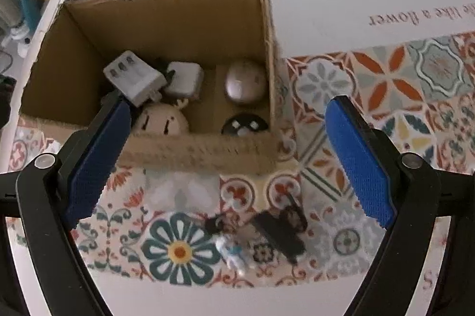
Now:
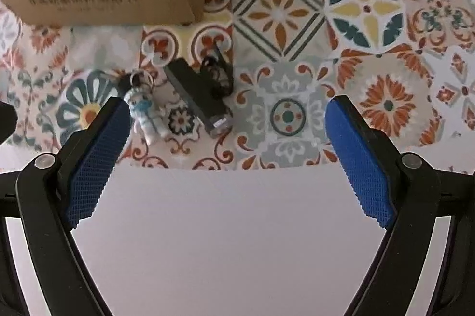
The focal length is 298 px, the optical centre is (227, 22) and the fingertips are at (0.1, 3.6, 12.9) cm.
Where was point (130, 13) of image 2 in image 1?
[203, 159]
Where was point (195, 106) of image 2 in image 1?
[271, 239]
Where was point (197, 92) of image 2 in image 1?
[271, 227]
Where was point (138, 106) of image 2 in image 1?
[232, 251]
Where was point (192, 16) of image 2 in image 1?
[266, 165]
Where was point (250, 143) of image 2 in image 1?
[319, 263]
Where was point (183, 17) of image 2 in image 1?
[256, 166]
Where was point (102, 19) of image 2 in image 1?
[174, 164]
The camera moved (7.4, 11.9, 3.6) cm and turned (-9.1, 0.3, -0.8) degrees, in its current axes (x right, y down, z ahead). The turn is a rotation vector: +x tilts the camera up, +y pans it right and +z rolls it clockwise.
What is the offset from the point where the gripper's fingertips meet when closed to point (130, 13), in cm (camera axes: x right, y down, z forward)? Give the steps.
Match in image 1: (203, 159)
Lens distortion: too large to triangulate
Depth ≈ 27.5 cm
Right of the camera ≈ -9.3 cm
Down from the camera ≈ -0.8 cm
Offset = (right, down, depth) − fingertips = (-9.3, -0.8, 27.5) − (0.1, 3.6, 12.9) = (-9.4, -4.4, 14.6) cm
Would the fingertips close on that exact spot? no
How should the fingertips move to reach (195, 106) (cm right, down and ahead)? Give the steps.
Match in image 1: (271, 239)
Lens distortion: too large to triangulate
Depth ≈ 22.5 cm
Right of the camera ≈ -2.5 cm
Down from the camera ≈ 6.6 cm
Offset = (right, down, depth) − fingertips = (-2.5, 6.6, 22.5) − (0.1, 3.6, 12.9) = (-2.6, 3.0, 9.6) cm
Would the fingertips close on that exact spot? no
